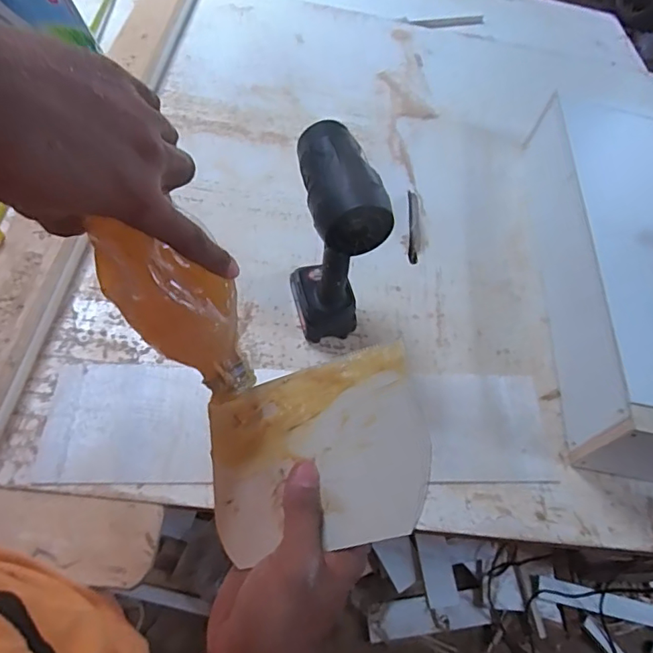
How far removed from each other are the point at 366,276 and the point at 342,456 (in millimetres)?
501

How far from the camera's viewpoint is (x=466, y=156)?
3.331ft

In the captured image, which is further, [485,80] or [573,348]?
[485,80]

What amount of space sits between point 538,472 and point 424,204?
49.7cm

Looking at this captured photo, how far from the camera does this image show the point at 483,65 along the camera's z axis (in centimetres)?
123.0

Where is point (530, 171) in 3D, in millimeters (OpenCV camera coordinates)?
(389, -296, 968)

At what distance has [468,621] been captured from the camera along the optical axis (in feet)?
4.123

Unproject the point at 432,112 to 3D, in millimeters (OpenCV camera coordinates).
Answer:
(228, -458, 1091)

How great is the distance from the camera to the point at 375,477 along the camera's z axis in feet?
1.007

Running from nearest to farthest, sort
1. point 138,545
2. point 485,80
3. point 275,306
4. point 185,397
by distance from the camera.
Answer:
point 138,545 < point 185,397 < point 275,306 < point 485,80

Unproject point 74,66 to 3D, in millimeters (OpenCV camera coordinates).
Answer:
(-113, -117, 228)

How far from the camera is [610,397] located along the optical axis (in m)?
0.713

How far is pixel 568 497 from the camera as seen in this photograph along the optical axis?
0.652 m

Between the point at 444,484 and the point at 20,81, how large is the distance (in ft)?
1.935

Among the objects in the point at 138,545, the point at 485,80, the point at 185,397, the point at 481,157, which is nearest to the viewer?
the point at 138,545

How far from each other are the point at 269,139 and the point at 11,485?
703 mm

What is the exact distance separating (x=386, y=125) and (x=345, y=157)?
522 mm

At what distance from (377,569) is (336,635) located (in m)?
0.188

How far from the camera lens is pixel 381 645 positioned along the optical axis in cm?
124.5

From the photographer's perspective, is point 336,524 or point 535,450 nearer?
point 336,524

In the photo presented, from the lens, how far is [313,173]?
563mm

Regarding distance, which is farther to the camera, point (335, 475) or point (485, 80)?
point (485, 80)

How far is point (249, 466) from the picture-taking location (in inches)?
13.76
